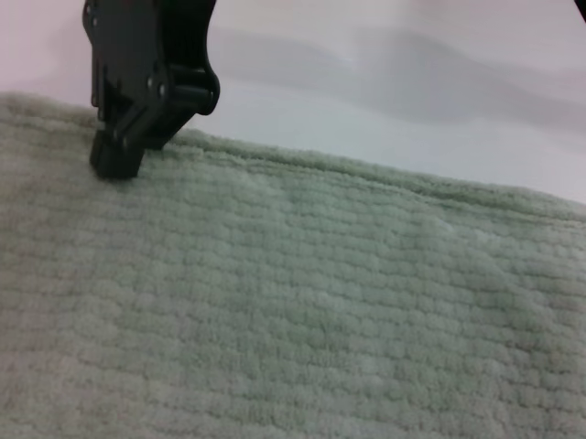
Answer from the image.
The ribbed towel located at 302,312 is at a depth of 9.6 inches.
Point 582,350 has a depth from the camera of 9.8 inches.
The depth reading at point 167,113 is 9.7 inches.
